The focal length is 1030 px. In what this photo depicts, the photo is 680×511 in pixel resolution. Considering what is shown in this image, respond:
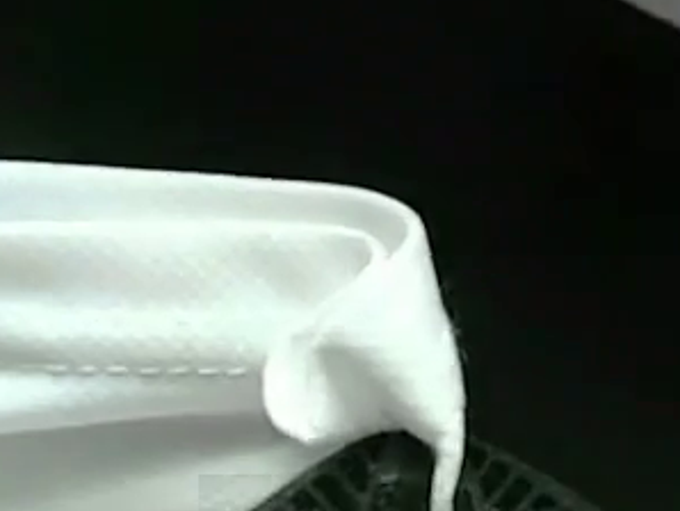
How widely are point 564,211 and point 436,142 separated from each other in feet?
0.132

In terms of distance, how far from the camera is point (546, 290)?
0.897ft

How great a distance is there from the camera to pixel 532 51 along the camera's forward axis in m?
0.298

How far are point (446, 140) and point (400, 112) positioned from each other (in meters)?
0.015

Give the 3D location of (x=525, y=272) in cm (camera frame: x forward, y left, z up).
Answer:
(27.5, -5.0, -0.5)

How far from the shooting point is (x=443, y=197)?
0.280 metres

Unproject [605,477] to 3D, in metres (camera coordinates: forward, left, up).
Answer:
(0.257, -0.067, -0.057)

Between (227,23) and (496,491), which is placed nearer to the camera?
(496,491)

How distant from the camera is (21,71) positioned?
281 mm

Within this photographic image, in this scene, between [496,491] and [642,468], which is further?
[642,468]

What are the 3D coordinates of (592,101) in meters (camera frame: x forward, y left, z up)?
(0.295, -0.073, 0.045)

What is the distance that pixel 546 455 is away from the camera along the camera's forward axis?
257mm

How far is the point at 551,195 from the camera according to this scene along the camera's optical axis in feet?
0.929

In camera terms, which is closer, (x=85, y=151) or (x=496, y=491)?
(x=496, y=491)

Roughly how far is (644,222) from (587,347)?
4.2 centimetres

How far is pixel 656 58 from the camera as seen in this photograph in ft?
0.990

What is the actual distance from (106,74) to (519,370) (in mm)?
133

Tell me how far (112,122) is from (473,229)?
0.097 meters

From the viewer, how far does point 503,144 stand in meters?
0.287

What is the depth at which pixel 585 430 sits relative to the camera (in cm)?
26.1

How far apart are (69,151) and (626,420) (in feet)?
0.518
